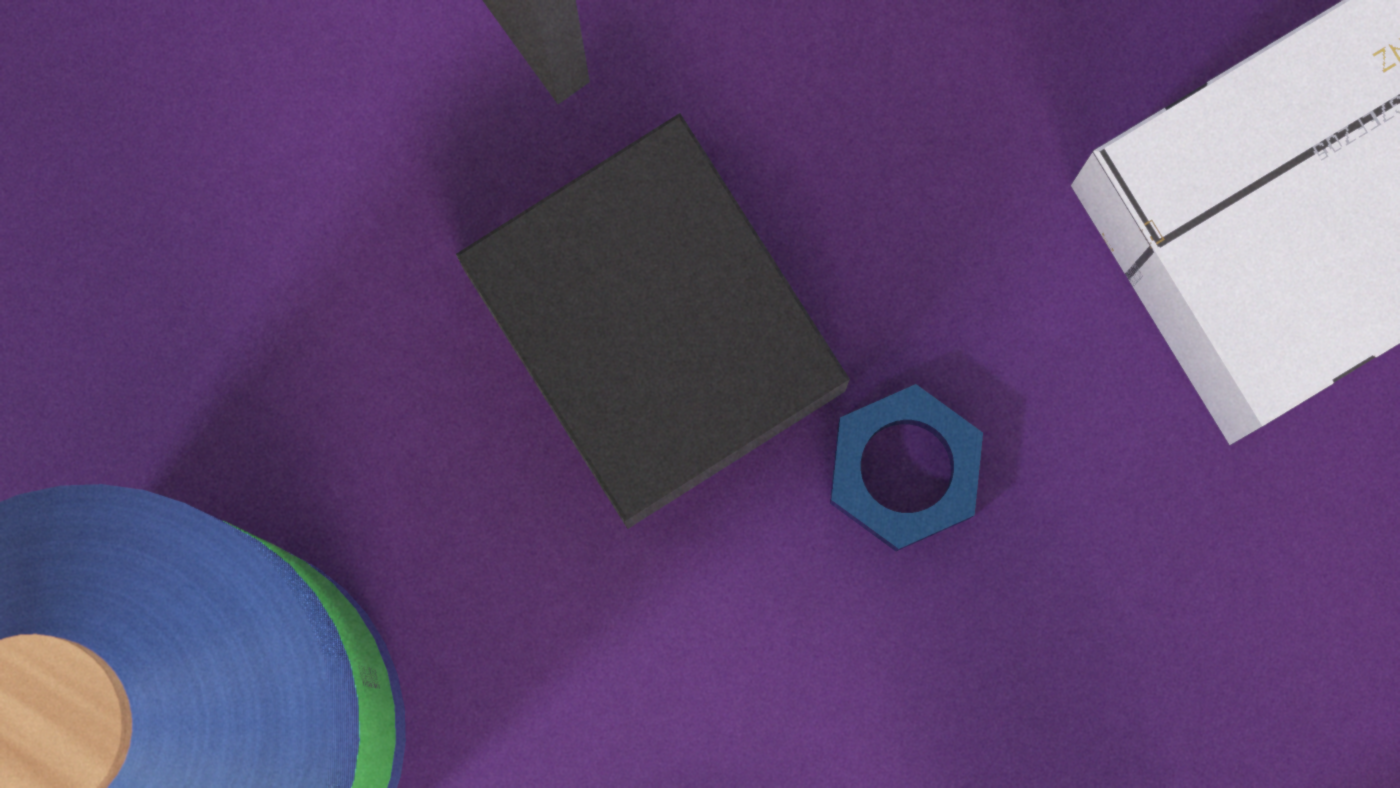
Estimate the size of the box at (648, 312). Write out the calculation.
Actual size ≈ 7.1 cm
Endpoints: (567, 183), (740, 457)
Size in pixels = √((740 − 567)² + (457 − 183)²) = 324 px
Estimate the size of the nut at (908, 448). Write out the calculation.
Actual size ≈ 3.7 cm
Endpoints: (897, 550), (915, 384)
Size in pixels = √((915 − 897)² + (550 − 384)²) = 167 px
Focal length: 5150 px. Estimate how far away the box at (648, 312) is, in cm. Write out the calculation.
Distance from the camera = focal length × actual size ÷ size in pixels = 5150 × 7.1 ÷ 324 = 112.9 cm
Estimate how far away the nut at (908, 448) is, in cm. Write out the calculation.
Distance from the camera = focal length × actual size ÷ size in pixels = 5150 × 3.7 ÷ 167 = 114.1 cm
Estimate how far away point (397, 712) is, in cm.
113.3
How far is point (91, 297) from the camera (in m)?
1.167
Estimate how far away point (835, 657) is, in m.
1.162
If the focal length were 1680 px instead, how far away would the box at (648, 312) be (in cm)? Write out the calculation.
Distance from the camera = focal length × actual size ÷ size in pixels = 1680 × 7.1 ÷ 324 = 36.8 cm
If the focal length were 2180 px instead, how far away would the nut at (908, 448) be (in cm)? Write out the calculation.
Distance from the camera = focal length × actual size ÷ size in pixels = 2180 × 3.7 ÷ 167 = 48.3 cm
